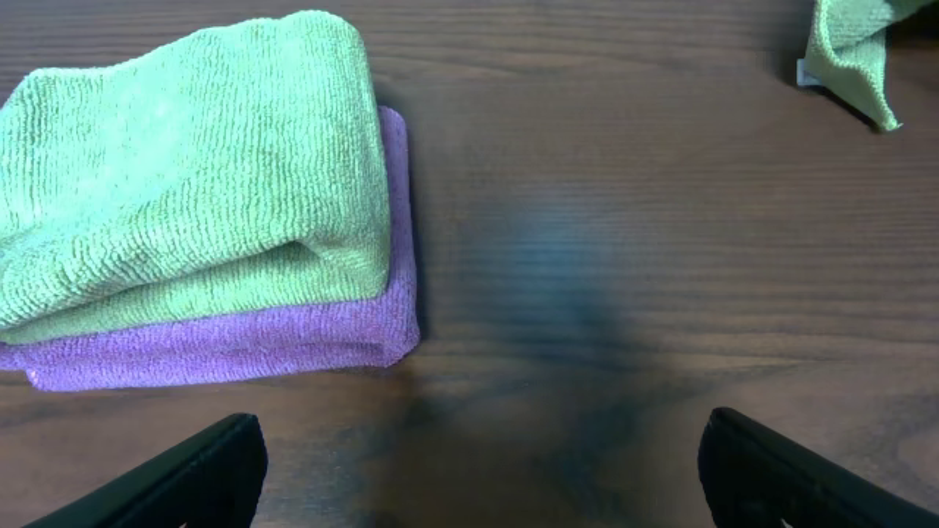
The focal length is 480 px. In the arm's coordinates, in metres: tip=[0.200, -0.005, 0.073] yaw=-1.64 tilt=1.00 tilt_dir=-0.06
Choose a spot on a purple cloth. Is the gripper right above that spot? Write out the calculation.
Purple cloth: at (285, 339)
Going straight down, the gripper lands at: (469, 485)
Error right in the image ≈ -0.066 m
Error up in the image ≈ 0.044 m
Image right, in the arm's axes = (cos(yaw), sin(yaw)) = (cos(-1.64), sin(-1.64)) = (-0.069, -0.998)
Image up, in the arm's axes = (-sin(yaw), cos(yaw)) = (0.998, -0.069)
Move = error right × image right + error up × image up = -0.066 × (-0.069, -0.998) + 0.044 × (0.998, -0.069) = (0.048, 0.063) m
Target = tip + move = (0.200, -0.005) + (0.048, 0.063) = (0.248, 0.058) m
Length of the move = √(0.048² + 0.063²) = 0.079 m
Lined up (within 0.02 m)? 0.079 ≥ 0.02, so no
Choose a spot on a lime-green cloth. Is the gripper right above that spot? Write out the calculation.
Lime-green cloth: at (194, 182)
Going straight down, the gripper lands at: (469, 485)
Error right in the image ≈ -0.078 m
Error up in the image ≈ 0.067 m
Image right, in the arm's axes = (cos(yaw), sin(yaw)) = (cos(-1.64), sin(-1.64)) = (-0.069, -0.998)
Image up, in the arm's axes = (-sin(yaw), cos(yaw)) = (0.998, -0.069)
Move = error right × image right + error up × image up = -0.078 × (-0.069, -0.998) + 0.067 × (0.998, -0.069) = (0.072, 0.073) m
Target = tip + move = (0.200, -0.005) + (0.072, 0.073) = (0.272, 0.068) m
Length of the move = √(0.072² + 0.073²) = 0.103 m
Lined up (within 0.02 m)? 0.103 ≥ 0.02, so no
